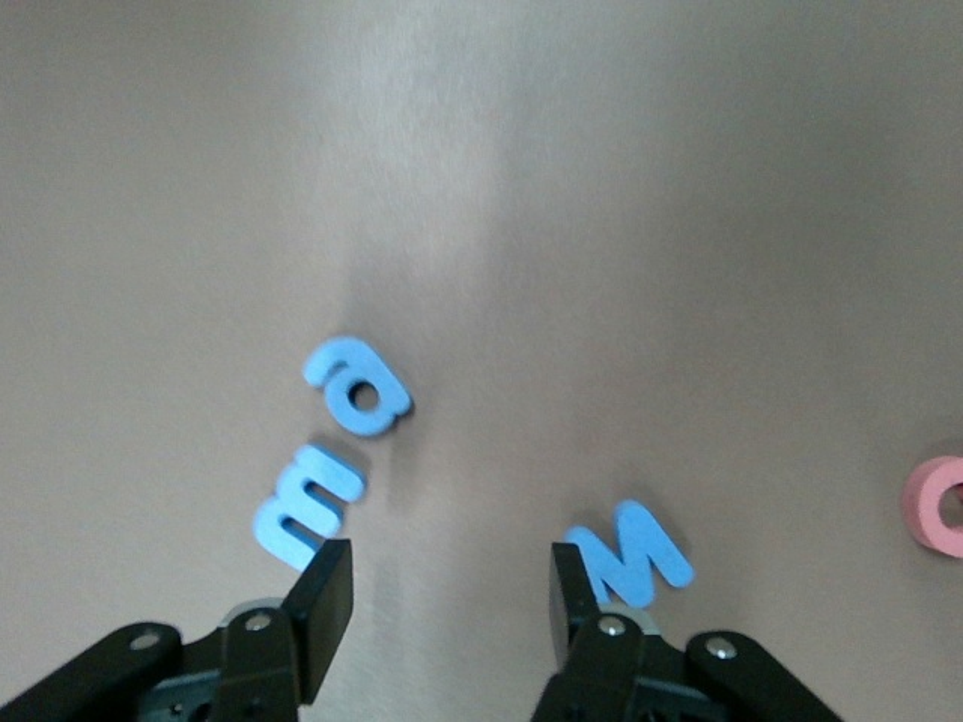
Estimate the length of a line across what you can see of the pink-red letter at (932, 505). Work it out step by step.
True span ≈ 2.9 cm
Opposite edges: (932, 459), (932, 549)
Span in pixels = 549 − 459 = 90 px
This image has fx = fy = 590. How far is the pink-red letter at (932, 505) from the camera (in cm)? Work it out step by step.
Distance = focal length × true span ÷ span in pixels = 590 × 2.9 ÷ 90 = 19.0 cm
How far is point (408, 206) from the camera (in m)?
0.197
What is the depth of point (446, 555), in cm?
19.5
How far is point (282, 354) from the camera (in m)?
0.195
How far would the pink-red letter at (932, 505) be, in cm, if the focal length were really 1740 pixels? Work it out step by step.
Distance = focal length × true span ÷ span in pixels = 1740 × 2.9 ÷ 90 = 56.1 cm
